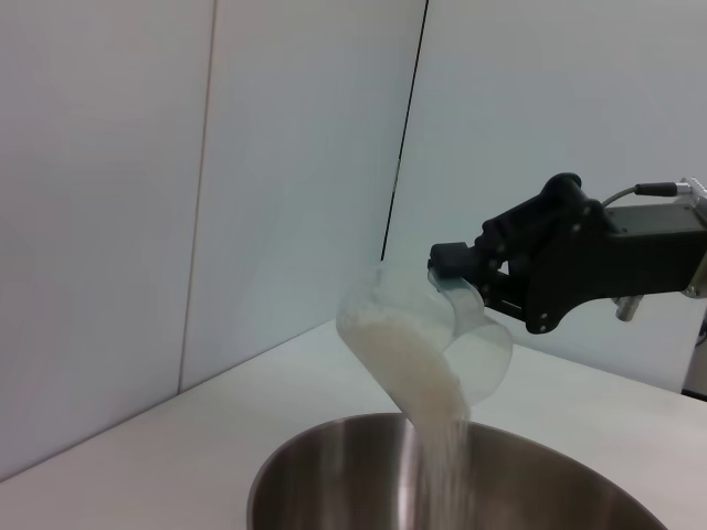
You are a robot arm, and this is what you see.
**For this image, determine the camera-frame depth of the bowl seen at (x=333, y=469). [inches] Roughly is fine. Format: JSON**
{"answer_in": 16}

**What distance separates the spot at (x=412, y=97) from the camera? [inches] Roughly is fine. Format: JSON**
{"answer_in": 35}

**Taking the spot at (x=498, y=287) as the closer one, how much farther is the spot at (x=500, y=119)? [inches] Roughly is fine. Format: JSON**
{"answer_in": 16}

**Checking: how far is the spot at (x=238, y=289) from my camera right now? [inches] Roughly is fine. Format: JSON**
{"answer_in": 25}

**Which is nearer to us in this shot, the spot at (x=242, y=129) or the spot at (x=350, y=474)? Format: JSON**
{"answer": "spot at (x=350, y=474)"}

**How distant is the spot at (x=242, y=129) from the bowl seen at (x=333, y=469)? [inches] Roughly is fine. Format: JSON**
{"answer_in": 12}

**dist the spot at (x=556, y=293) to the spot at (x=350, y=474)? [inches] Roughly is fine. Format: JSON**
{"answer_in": 6}

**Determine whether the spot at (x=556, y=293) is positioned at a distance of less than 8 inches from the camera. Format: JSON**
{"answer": false}

